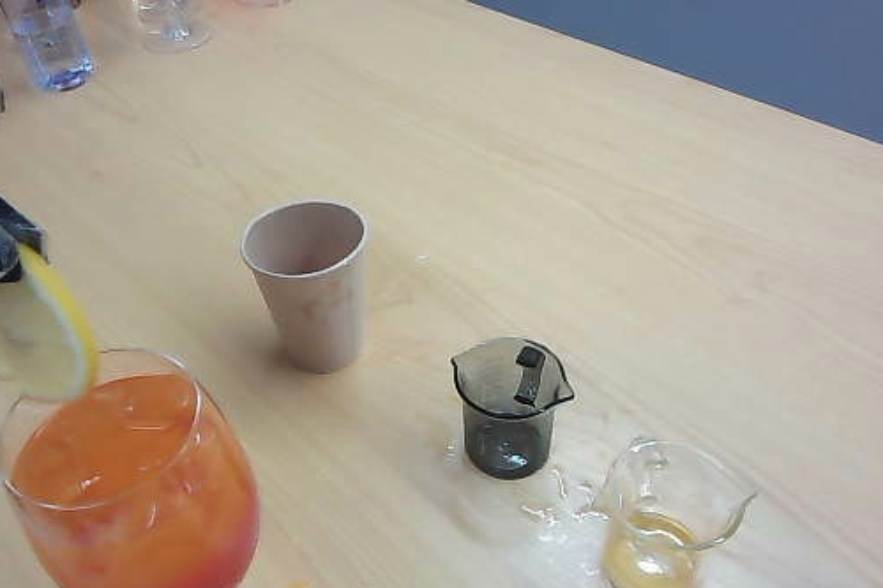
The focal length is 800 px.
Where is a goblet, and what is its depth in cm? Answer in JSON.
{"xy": [138, 493], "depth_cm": 24.4}
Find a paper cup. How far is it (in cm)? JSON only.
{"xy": [309, 285], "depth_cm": 46.2}
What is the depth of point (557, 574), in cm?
41.6
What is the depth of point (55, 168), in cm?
73.4
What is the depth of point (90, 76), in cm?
84.7
